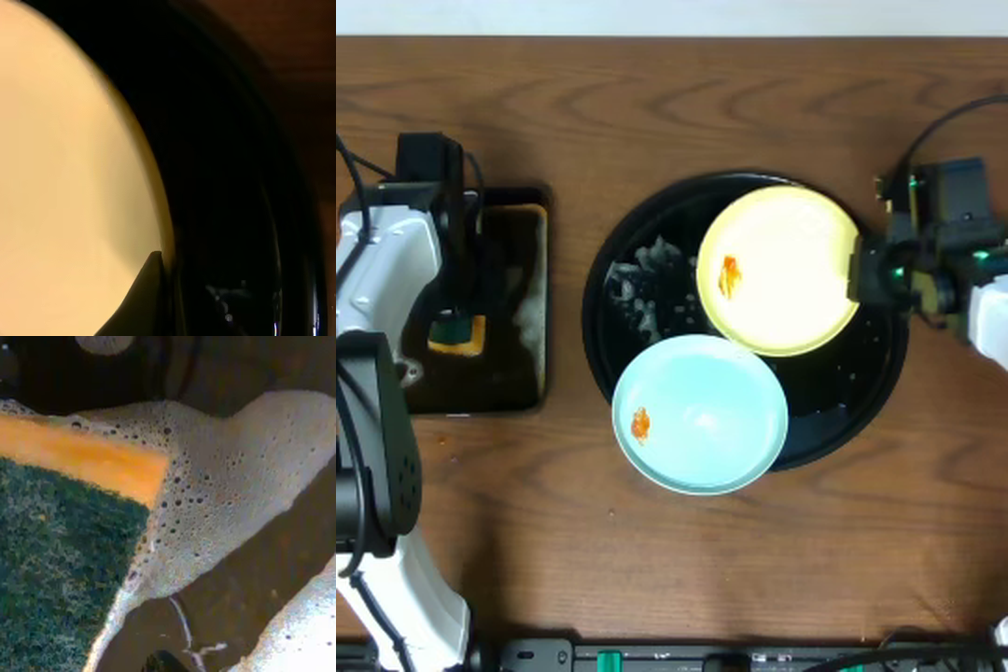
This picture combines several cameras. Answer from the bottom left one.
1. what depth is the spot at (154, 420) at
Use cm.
10.0 centimetres
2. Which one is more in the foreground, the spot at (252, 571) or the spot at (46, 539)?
The spot at (46, 539)
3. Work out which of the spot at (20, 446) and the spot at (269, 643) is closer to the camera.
The spot at (20, 446)
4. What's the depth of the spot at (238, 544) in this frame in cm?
11.2 centimetres
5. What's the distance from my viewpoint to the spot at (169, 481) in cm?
10.5 centimetres
